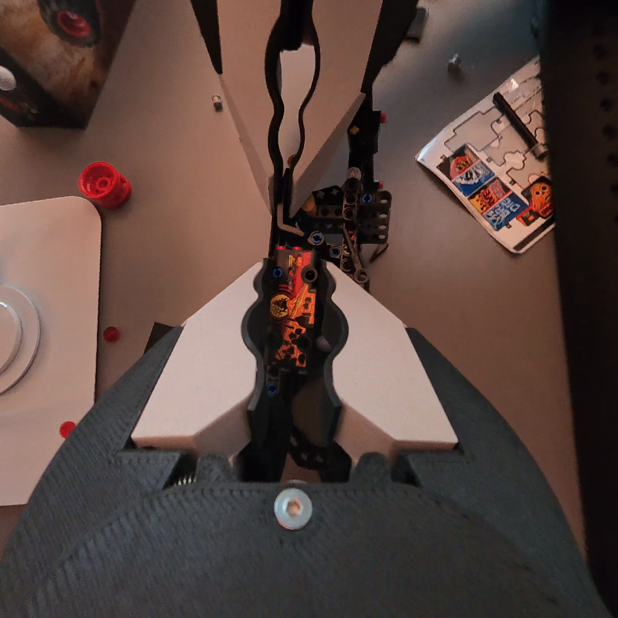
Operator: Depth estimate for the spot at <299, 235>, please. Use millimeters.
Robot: 153 mm
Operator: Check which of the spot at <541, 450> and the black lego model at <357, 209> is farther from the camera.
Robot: the spot at <541, 450>
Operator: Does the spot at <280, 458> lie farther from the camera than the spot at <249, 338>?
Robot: yep
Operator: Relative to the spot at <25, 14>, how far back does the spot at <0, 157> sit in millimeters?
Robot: 63 mm
